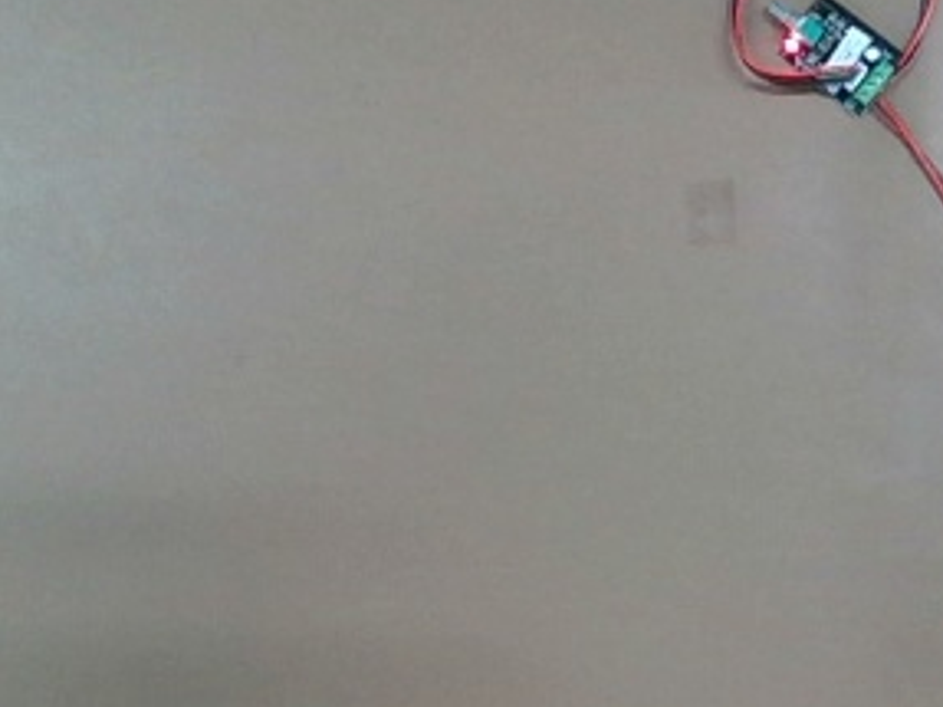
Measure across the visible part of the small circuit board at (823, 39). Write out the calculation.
Actual size: about 5.8 cm
Opposite edges: (786, 8), (882, 88)
Apparent size = sqrt((882 - 786)^2 + (88 - 8)^2) = 125 px
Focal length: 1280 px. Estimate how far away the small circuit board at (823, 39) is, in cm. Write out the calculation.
Distance from the camera = focal length * actual size / apparent size = 1280 * 5.8 / 125 = 59.4 cm
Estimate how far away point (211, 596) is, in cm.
62.0
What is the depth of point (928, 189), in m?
0.60
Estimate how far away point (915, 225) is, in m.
0.61
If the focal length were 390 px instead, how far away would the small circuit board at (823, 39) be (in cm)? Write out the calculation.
Distance from the camera = focal length * actual size / apparent size = 390 * 5.8 / 125 = 18.1 cm
